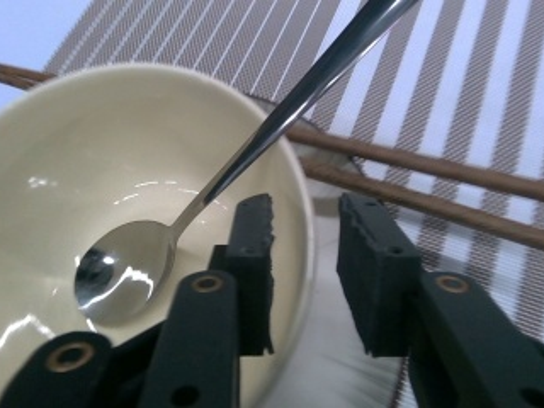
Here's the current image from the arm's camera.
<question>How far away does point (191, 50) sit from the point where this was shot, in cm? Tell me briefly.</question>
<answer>21.4 cm from the camera.</answer>
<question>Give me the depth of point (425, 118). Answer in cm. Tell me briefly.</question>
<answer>Close to 18.7 cm.</answer>
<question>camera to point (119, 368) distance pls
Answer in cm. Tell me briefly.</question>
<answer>6.0 cm, roughly.</answer>
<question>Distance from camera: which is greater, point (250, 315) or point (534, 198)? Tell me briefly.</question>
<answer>Looks like point (534, 198).</answer>
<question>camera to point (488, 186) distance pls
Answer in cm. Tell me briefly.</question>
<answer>About 16.9 cm from the camera.</answer>
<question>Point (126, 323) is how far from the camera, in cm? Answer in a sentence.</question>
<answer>I'd estimate 14.7 cm.</answer>
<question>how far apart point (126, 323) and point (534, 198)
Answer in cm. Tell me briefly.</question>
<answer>Just about 18.3 cm.</answer>
